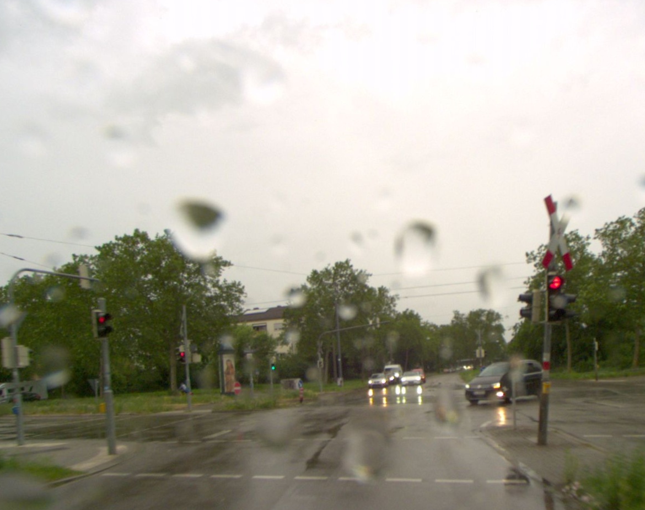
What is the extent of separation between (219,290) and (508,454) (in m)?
43.2

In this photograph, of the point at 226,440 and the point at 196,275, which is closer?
the point at 226,440

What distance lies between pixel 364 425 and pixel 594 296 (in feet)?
111

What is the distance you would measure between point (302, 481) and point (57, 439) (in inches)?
509

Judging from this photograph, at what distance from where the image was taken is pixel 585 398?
61.1 ft

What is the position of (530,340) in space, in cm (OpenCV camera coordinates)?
(2662, 1050, 6064)

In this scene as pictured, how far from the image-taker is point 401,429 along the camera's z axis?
1250 cm

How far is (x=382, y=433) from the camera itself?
39.5 feet

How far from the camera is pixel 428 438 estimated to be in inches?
410

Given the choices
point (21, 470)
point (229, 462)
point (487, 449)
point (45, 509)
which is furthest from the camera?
point (229, 462)

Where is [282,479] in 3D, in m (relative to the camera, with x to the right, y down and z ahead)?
(-0.64, 3.50, 7.45)

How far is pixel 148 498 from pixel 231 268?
153 feet

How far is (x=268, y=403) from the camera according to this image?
22.9 meters

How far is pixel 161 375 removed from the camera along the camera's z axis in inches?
2817

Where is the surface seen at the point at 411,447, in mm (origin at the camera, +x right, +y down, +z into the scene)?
(1852, 3918, 9687)

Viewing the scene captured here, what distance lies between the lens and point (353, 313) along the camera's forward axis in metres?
58.4

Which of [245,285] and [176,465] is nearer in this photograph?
[176,465]

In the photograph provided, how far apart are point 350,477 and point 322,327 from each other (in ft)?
159

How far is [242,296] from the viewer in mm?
50748

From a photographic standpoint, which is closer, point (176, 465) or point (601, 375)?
point (176, 465)

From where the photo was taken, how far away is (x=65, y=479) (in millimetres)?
8253

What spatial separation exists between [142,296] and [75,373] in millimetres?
29314

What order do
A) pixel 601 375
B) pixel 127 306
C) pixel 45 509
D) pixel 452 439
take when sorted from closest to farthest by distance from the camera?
pixel 45 509, pixel 452 439, pixel 601 375, pixel 127 306
